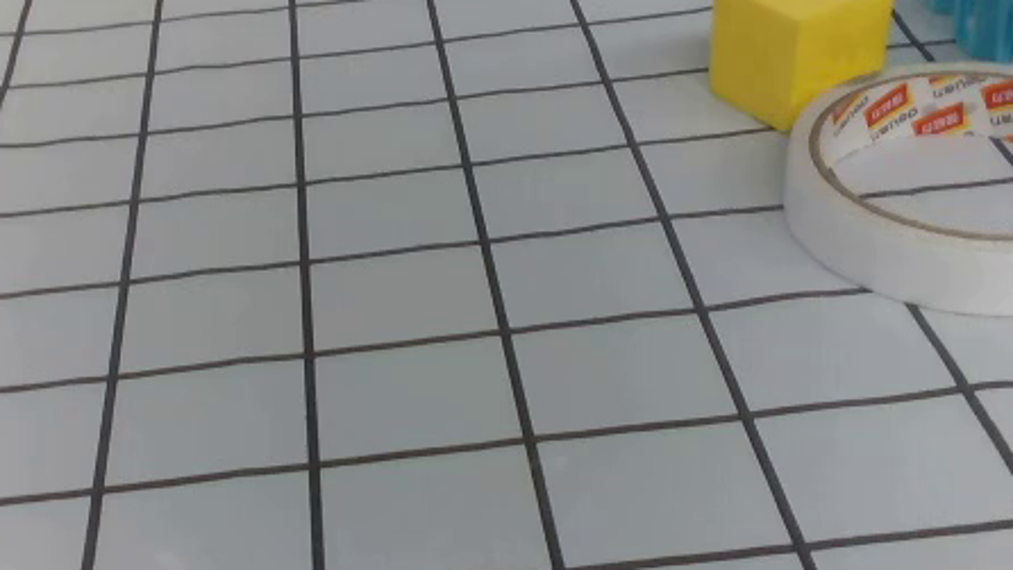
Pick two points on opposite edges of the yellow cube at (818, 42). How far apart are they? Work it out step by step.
Real size ≈ 5.0 cm
Opposite edges: (712, 37), (884, 46)
Size in pixels = sqrt((884 - 712)^2 + (46 - 37)^2) = 172 px
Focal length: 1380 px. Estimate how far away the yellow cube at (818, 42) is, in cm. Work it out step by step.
Depth = focal length * real size / size in pixels = 1380 * 5.0 / 172 = 40.1 cm
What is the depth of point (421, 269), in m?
0.374
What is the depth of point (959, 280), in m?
0.335
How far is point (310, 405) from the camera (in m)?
0.333
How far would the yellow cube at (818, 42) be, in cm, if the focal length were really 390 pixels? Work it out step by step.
Depth = focal length * real size / size in pixels = 390 * 5.0 / 172 = 11.3 cm
